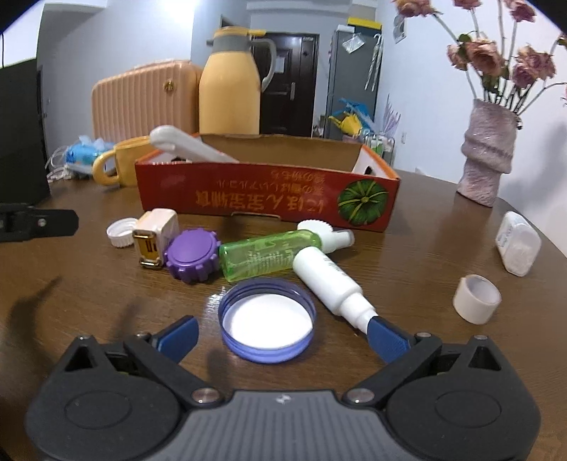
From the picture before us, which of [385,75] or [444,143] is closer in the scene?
[444,143]

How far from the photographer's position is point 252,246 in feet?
0.710

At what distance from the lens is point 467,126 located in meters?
0.822

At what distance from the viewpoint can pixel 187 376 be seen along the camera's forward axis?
0.205 feet

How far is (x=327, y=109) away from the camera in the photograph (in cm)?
271.3

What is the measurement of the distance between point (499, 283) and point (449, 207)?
23.6 centimetres

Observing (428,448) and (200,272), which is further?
(200,272)

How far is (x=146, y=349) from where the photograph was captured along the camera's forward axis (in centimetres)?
7.4

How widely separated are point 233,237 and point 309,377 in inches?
6.93

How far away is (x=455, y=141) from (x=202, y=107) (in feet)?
3.535

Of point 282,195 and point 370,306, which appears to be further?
point 282,195

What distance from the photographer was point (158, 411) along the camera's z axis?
0.046 meters

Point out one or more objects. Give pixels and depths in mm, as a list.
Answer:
- white adapter (156,234): 214 mm
- purple cap (193,255): 214 mm
- brown table (425,248): 292 mm
- red cardboard box (266,192): 295 mm
- green bottle (269,254): 218 mm

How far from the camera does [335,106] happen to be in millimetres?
2617

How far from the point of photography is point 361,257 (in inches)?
10.47

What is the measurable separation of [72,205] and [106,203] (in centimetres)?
8.2

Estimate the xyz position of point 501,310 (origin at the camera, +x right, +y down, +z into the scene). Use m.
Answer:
(0.226, 0.057, 0.202)

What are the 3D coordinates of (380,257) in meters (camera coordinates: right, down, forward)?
(0.102, 0.001, 0.268)
